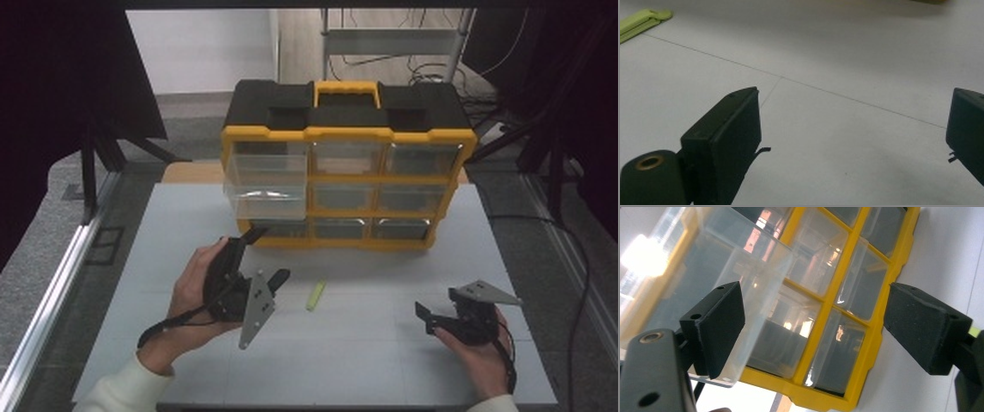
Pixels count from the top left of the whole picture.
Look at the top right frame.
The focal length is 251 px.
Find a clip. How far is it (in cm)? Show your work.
Location: (626, 25)
Opposite edges: (623, 18), (633, 37)
Apparent span = √((633 - 623)² + (37 - 18)²) = 21 px
Real span ≈ 1.7 cm
Depth = focal length · real span / apparent span = 251 · 1.7 / 21 = 20.3 cm
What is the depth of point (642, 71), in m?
0.18
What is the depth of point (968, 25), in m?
0.18
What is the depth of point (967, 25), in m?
0.18
